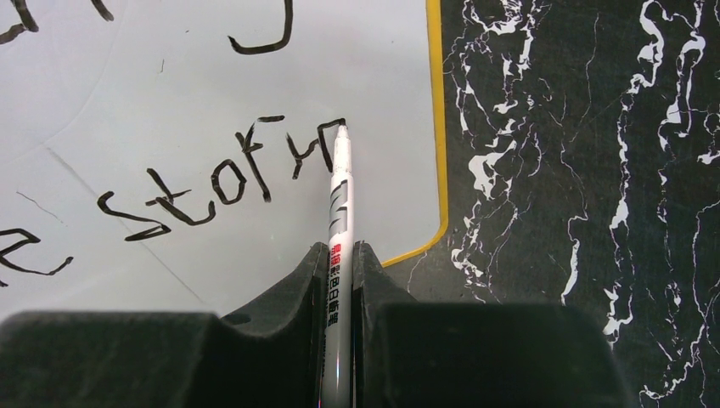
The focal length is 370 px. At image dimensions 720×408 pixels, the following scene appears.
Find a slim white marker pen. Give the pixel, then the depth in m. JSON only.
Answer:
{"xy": [340, 191], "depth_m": 0.154}

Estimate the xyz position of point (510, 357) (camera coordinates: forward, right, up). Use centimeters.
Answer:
(3.2, 1.3, -1.3)

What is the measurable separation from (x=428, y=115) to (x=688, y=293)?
29.9cm

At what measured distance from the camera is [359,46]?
0.151m

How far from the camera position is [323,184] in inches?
7.85

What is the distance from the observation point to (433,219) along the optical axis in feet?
0.800

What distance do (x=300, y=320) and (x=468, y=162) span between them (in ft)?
0.890

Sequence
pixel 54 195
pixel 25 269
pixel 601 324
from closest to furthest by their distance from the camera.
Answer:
1. pixel 54 195
2. pixel 25 269
3. pixel 601 324

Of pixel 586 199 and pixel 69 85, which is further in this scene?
pixel 586 199

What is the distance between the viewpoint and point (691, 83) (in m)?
0.340

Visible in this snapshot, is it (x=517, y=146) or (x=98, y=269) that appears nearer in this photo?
(x=98, y=269)

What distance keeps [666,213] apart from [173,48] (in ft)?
1.278

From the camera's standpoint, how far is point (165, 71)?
0.454ft

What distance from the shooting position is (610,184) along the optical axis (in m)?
0.321

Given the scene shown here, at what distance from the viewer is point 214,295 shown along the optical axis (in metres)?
0.239

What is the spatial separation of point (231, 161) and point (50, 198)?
7.9cm

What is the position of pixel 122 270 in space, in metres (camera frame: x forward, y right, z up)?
(0.202, -0.132, -0.035)

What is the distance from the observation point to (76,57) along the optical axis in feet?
0.418
